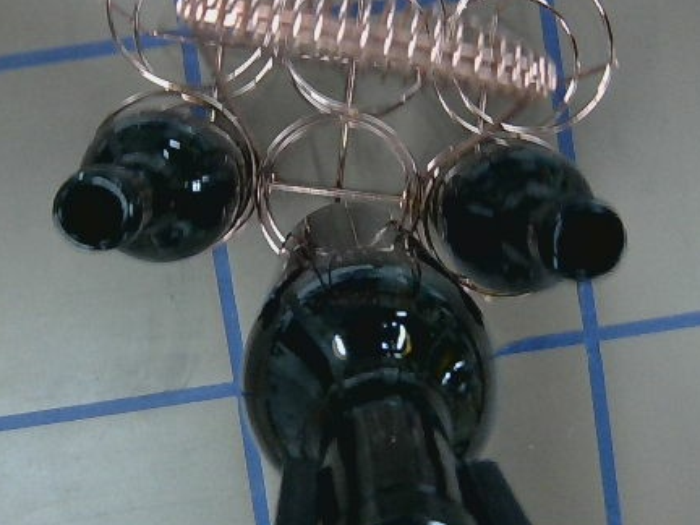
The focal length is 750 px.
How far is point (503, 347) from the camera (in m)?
0.501
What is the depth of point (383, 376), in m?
0.176
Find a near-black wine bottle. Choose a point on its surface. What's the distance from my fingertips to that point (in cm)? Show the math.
Where the fingertips would meet: pixel (392, 506), depth ≈ 16.0 cm
Near-black wine bottle: pixel (182, 180), depth ≈ 30.4 cm
Ahead = object depth - fingertip depth = 30.4 - 16.0 = 14.4 cm
Right of the fingertips ≈ -7.6 cm
Down from the fingertips ≈ -7.8 cm
Total distance = sqrt(ahead^2 + right^2 + down^2) = sqrt(14.4^2 + (-7.6)^2 + (-7.8)^2) = 18.1 cm
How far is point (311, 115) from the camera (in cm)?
48.8
